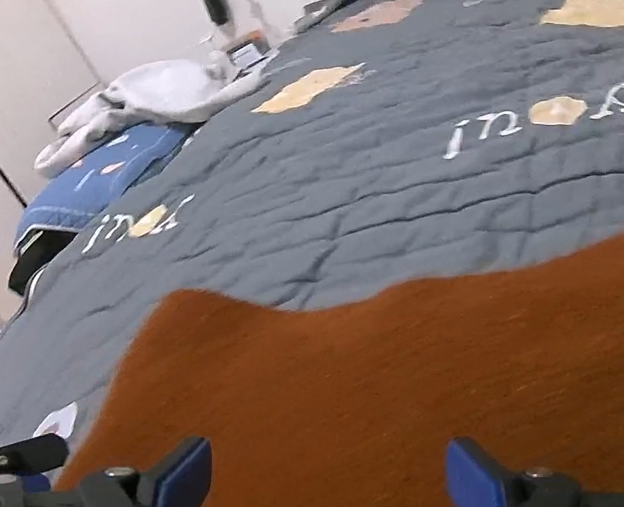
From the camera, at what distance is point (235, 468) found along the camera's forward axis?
24.8cm

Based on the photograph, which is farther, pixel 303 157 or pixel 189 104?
pixel 189 104

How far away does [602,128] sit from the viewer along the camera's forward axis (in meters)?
0.399

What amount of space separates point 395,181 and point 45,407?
15.64 inches

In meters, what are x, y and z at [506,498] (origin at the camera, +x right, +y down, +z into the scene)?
(0.035, 0.043, 0.084)

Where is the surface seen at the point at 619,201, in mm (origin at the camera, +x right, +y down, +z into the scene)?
(209, -41, 323)

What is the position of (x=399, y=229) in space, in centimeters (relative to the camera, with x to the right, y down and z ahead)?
(6.8, -2.0, 41.7)

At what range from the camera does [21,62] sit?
6.583 ft

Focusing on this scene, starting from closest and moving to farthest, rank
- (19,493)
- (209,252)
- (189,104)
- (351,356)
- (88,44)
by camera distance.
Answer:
1. (19,493)
2. (351,356)
3. (209,252)
4. (189,104)
5. (88,44)

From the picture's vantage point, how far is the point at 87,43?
227.3cm

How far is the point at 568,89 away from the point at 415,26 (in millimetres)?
593

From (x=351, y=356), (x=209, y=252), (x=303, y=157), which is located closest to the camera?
(x=351, y=356)

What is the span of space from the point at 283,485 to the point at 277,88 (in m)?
0.935

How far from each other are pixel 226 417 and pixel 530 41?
649mm

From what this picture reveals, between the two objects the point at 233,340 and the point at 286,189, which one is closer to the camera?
the point at 233,340

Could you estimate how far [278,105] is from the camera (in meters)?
0.936

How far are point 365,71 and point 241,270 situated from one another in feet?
1.732

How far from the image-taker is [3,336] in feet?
2.283

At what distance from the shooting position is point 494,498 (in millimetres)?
87

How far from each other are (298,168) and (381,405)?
41.7 centimetres

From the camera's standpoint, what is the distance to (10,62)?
6.430 ft

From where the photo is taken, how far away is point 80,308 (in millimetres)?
613

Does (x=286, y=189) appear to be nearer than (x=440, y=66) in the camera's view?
Yes
